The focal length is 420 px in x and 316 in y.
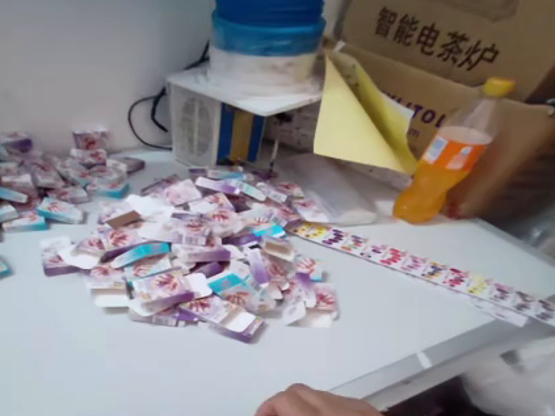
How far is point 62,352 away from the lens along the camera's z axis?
1.265 ft

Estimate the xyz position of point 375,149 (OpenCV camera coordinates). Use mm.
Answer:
(150, -112, 756)

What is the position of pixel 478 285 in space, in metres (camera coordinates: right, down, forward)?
(0.275, 0.144, 0.601)

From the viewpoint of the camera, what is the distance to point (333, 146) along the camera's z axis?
27.53 inches

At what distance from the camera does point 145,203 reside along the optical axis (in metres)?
0.579

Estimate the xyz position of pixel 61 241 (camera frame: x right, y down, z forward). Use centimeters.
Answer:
(-29.8, 5.6, 55.2)

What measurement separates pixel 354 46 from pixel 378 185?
1.041 ft

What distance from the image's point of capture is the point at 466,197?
0.766m

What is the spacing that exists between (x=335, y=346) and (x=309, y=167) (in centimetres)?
49.2

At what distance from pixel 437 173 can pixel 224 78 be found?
0.350 meters

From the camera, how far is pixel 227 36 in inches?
25.25

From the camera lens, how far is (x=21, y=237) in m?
0.556

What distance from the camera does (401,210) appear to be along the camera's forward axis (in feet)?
2.435

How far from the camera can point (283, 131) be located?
89.4cm

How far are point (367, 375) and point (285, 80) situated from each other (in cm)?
52.4

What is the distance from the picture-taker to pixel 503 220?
945mm
